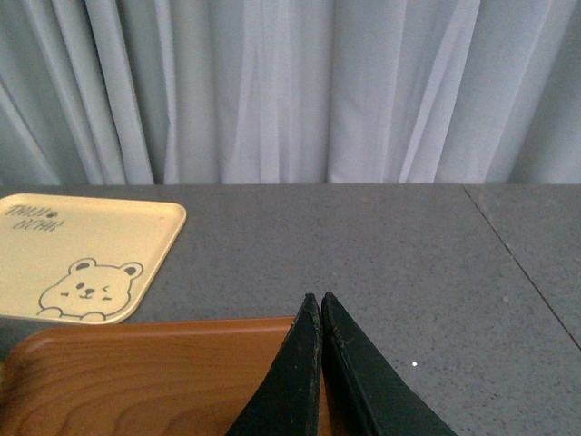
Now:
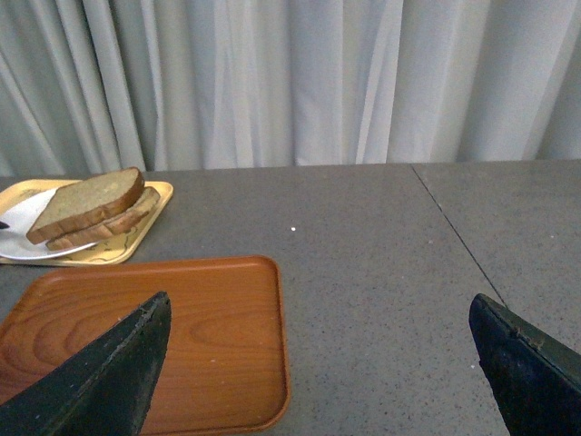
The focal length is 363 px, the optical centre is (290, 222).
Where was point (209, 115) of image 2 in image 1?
[231, 124]
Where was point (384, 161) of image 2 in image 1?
[431, 180]
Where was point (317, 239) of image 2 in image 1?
[365, 290]
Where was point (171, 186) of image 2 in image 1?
[184, 210]
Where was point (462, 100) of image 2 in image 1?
[531, 113]
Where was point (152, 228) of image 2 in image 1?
[163, 266]
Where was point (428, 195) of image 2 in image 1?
[489, 229]
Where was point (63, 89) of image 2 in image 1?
[56, 89]
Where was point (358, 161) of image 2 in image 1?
[401, 179]
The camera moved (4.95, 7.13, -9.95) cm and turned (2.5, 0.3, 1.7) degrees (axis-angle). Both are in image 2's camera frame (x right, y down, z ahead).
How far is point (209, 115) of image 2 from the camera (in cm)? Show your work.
Match in image 1: (231, 124)
Lens distortion: small
Without the rotation = (231, 124) rotated by (-2.5, -0.3, -1.7) degrees = (227, 143)
Disparity in y = 143 - 115 = 28 px
Pixels from centre = 143 - 222 = -79 px
Depth = (focal length · move down - pixels from centre · move ahead) / disparity = (363 · 7.13 - (-79) · (-9.95)) / 28 = (2588.19 - 786.05) / 28 = 1802.14 / 28 = 64.4 cm
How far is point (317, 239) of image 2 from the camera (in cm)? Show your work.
Match in image 1: (365, 290)
Lens distortion: small
Without the rotation = (365, 290) rotated by (-2.5, -0.3, -1.7) degrees = (366, 304)
Disparity in y = 304 - 239 = 65 px
Pixels from centre = 304 - 222 = 82 px
Depth = (focal length · move down - pixels from centre · move ahead) / disparity = (363 · 7.13 - 82 · (-9.95)) / 65 = (2588.19 - (-815.9)) / 65 = 3404.09 / 65 = 52.4 cm
